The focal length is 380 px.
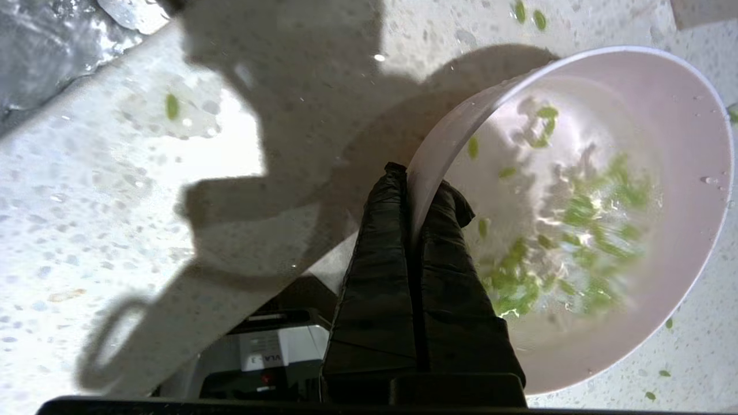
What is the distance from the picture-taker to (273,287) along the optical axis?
0.165 m

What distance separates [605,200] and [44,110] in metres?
0.218

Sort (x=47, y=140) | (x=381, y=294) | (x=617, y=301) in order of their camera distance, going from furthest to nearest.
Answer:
(x=617, y=301) > (x=47, y=140) > (x=381, y=294)

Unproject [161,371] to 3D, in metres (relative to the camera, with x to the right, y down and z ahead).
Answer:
(-0.087, 0.067, 0.158)

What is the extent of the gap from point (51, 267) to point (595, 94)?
0.215 meters

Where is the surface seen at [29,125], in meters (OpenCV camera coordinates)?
(-0.109, -0.028, 0.121)

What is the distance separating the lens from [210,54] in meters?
0.134

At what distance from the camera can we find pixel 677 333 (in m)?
0.284

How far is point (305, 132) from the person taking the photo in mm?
153

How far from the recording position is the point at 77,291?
139 mm

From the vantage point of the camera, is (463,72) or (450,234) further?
(463,72)

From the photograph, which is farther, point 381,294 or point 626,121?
point 626,121

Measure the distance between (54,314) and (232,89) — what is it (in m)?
0.106

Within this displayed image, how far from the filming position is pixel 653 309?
0.162 meters

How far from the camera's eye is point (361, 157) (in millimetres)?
164

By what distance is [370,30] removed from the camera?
5.93 inches

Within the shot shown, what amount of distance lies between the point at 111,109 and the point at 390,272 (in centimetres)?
11.2

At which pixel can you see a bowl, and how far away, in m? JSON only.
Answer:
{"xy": [692, 150], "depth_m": 0.146}
